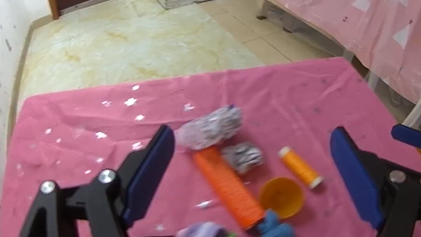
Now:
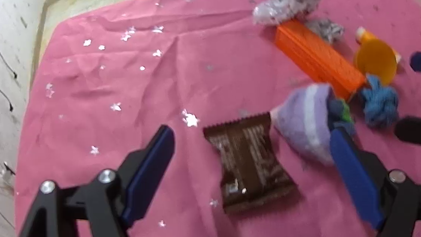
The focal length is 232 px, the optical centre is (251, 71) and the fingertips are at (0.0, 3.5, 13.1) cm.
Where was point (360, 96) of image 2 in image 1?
[256, 229]
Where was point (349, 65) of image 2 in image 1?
[251, 201]
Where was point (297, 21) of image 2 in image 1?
[214, 149]
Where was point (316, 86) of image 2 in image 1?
[208, 226]
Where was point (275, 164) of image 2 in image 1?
out of view
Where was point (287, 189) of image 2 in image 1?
out of view
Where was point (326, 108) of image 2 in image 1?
out of view
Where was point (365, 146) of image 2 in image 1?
out of view
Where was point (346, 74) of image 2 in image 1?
[244, 211]
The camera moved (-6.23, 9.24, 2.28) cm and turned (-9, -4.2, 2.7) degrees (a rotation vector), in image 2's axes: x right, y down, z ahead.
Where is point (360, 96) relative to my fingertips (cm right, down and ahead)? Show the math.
Same point in image 1: (256, 229)
Lens distortion: too large to triangulate
Depth by eye ≈ 17.2 cm
Right of the camera ≈ 8.8 cm
Down from the camera ≈ 2.0 cm
From the fingertips = (right, down, depth) − fingertips = (8.8, 2.0, 17.2) − (0.0, 3.5, 13.1) = (8.8, -1.5, 4.1) cm
Would closing now pinch that exact spot? no
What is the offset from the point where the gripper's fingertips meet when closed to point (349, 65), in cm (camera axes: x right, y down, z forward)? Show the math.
Same point in image 1: (251, 201)
Lens distortion: too large to triangulate
Depth by eye ≈ 18.1 cm
Right of the camera ≈ 8.2 cm
Down from the camera ≈ -0.5 cm
From the fingertips = (right, down, depth) − fingertips = (8.2, -0.5, 18.1) − (0.0, 3.5, 13.1) = (8.2, -4.0, 5.0) cm
Would closing now pinch that exact spot? no
